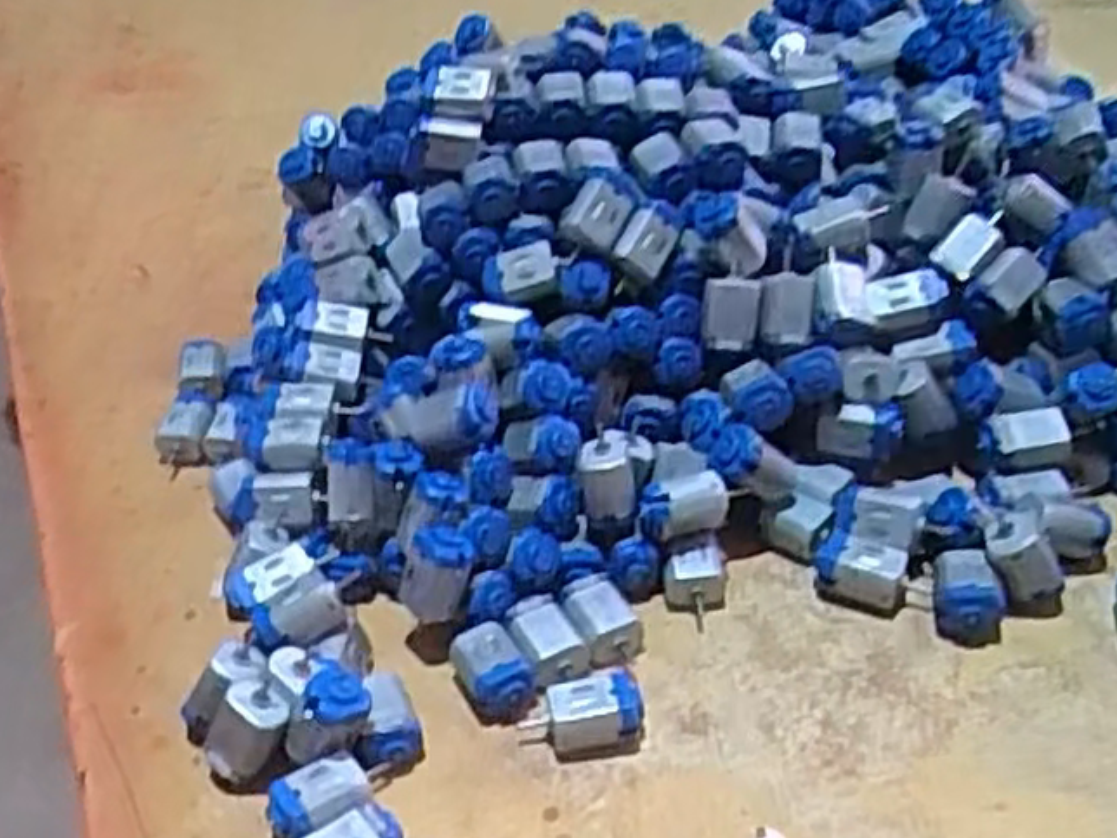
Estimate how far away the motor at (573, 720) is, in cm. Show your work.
Edge pixels: (517, 729), (645, 729)
Actual size ≈ 3.7 cm
Size in pixels = 645 - 517 = 128 px
Focal length ≈ 1220 px
Distance from the camera = focal length · actual size / size in pixels = 1220 · 3.7 / 128 = 35.3 cm
